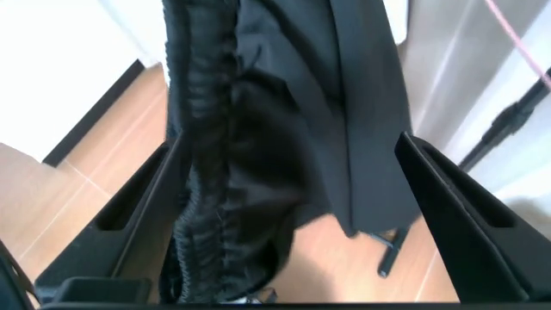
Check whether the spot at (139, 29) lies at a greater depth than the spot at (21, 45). yes
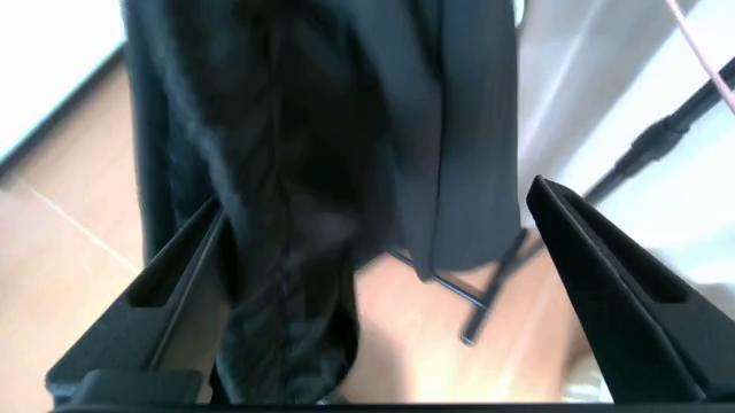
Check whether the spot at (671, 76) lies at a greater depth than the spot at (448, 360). no
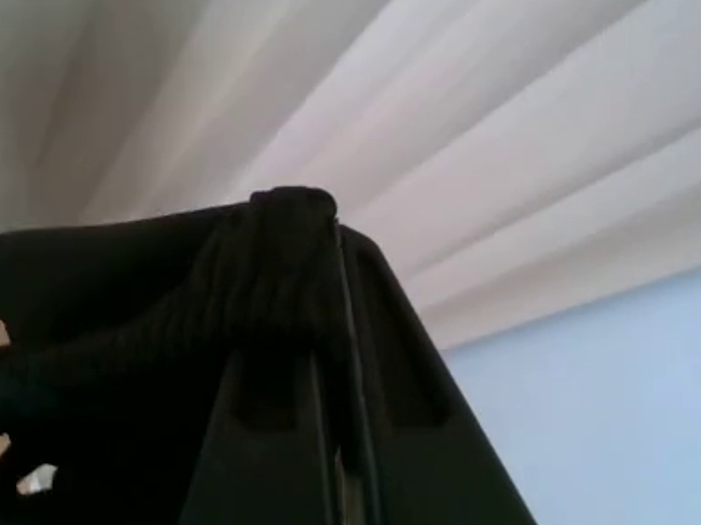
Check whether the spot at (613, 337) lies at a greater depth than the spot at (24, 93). yes
